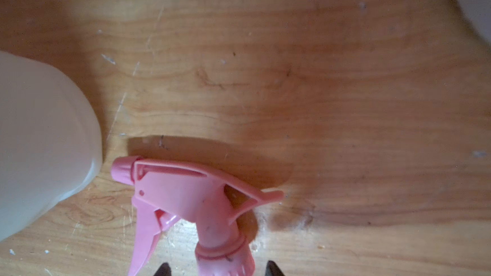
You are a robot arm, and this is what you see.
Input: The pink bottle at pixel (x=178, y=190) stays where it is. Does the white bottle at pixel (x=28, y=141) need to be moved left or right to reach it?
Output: Right.
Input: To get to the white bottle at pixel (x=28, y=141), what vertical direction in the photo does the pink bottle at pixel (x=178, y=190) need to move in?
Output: Up.
